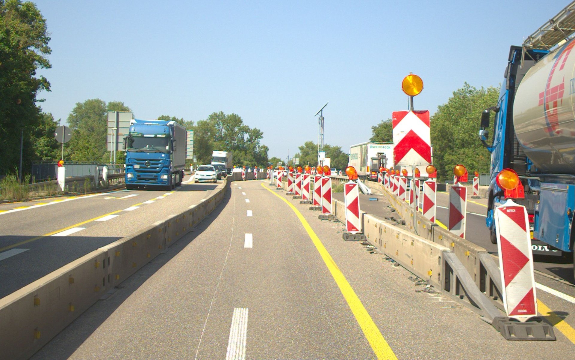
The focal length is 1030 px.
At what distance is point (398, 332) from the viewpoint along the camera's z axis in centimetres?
960

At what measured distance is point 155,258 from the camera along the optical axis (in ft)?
49.6

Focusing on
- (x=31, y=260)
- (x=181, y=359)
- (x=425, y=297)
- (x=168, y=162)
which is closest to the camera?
(x=181, y=359)

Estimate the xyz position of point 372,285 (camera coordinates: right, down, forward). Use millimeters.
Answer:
(1130, 1406, 13315)

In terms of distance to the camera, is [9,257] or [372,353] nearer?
[372,353]

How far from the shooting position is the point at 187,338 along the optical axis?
916cm

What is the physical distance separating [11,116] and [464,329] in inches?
469

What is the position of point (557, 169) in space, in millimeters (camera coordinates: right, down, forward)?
(4610, -111, 17389)

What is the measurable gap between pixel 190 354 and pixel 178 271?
625 centimetres

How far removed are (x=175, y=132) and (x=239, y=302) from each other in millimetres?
46820

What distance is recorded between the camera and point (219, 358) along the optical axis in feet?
26.7

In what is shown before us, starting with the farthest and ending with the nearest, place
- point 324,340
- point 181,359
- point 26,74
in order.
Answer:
point 26,74 → point 324,340 → point 181,359

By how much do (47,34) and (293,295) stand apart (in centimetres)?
4394

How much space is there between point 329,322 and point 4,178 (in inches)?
404

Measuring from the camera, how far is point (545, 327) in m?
9.22

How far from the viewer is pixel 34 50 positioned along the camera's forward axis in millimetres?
53895

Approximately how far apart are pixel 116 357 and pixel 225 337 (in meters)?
1.32

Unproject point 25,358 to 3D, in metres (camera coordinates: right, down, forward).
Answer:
(-1.89, 1.31, 7.43)

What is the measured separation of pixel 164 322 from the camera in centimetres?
1003

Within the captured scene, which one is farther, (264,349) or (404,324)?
(404,324)

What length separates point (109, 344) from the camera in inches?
344

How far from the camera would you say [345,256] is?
685 inches

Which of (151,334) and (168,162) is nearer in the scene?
(151,334)
